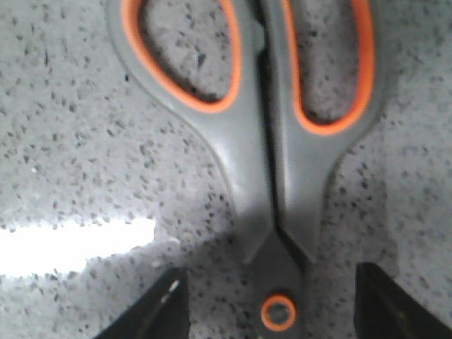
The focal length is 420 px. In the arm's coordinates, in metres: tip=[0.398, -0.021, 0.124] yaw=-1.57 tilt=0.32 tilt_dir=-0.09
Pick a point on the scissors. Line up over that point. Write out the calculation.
Scissors: pixel (274, 156)
Spot straight below the gripper: (273, 286)
Offset right in the picture ≈ 0.001 m
Offset up in the picture ≈ 0.039 m
Picture right, in the arm's axes = (cos(yaw), sin(yaw)) = (cos(-1.57), sin(-1.57)) = (0.001, -1.000)
Picture up, in the arm's axes = (-sin(yaw), cos(yaw)) = (1.000, 0.001)
Move = offset right × picture right + offset up × picture up = 0.001 × (0.001, -1.000) + 0.039 × (1.000, 0.001) = (0.039, -0.001) m
Target = tip + move = (0.398, -0.021) + (0.039, -0.001) = (0.437, -0.022) m
Length of the move = √(0.039² + (-0.001)²) = 0.039 m
Lined up before the move (within 0.02 m)? 0.039 ≥ 0.02, so no
